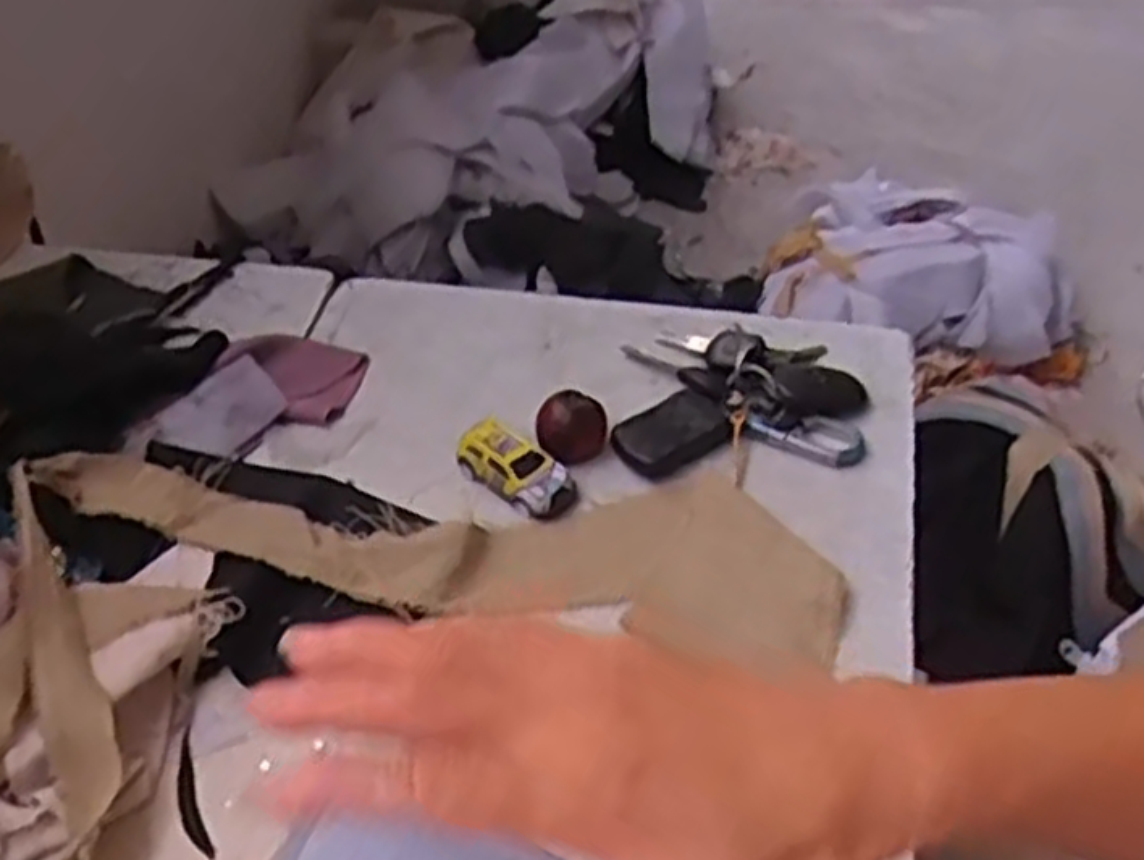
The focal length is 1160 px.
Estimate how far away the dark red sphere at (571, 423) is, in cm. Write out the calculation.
Opposite edges: (570, 389), (570, 466)
Actual span ≈ 4.0 cm
Span in the image = 466 − 389 = 77 px
Distance from the camera = focal length × actual span ÷ span in the image = 1160 × 4.0 ÷ 77 = 60.3 cm
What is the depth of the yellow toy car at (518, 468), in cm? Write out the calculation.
Opposite edges: (463, 433), (573, 506)
Actual span ≈ 6.5 cm
Span in the image = √((573 − 463)² + (506 − 433)²) = 132 px
Distance from the camera = focal length × actual span ÷ span in the image = 1160 × 6.5 ÷ 132 = 57.1 cm
